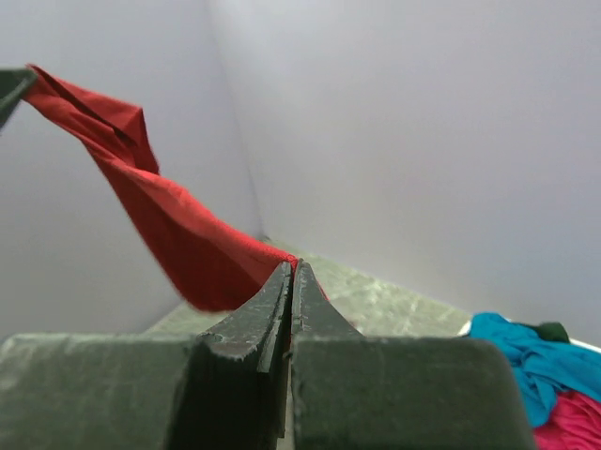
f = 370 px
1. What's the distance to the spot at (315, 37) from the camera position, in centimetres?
Approximately 77.3 centimetres.
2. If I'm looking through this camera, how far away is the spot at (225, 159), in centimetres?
It's roughly 110.0 centimetres from the lens.
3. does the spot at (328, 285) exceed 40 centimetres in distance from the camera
yes
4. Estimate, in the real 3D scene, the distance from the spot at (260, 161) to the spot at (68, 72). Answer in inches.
Approximately 20.6 inches.
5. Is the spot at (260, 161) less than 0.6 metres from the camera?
no
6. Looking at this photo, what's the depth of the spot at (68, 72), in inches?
28.7 inches, roughly.
